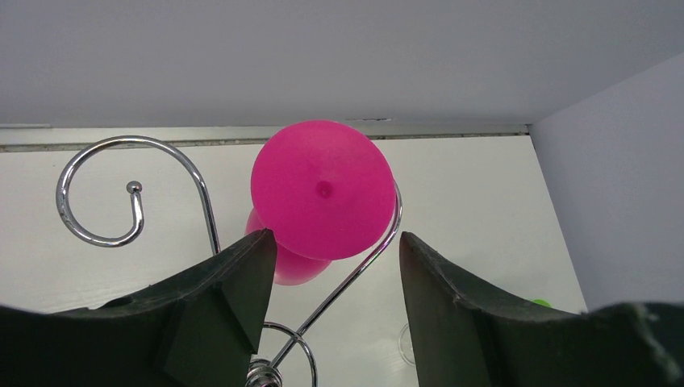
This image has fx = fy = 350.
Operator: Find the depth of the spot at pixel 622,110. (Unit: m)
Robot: 0.726 meters.
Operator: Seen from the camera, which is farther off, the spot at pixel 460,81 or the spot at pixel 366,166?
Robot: The spot at pixel 460,81.
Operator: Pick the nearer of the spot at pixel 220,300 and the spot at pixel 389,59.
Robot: The spot at pixel 220,300.
